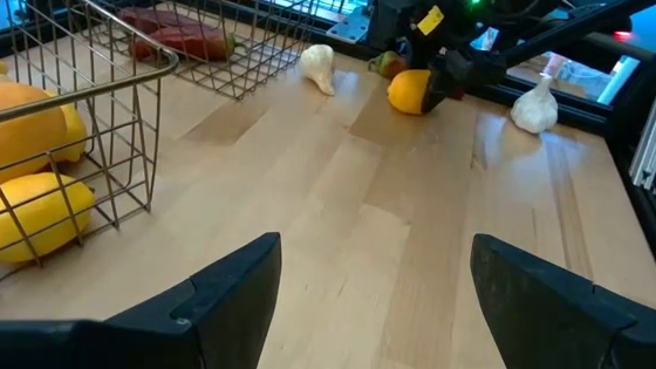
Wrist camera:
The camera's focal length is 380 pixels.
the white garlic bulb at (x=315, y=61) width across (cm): 4.0
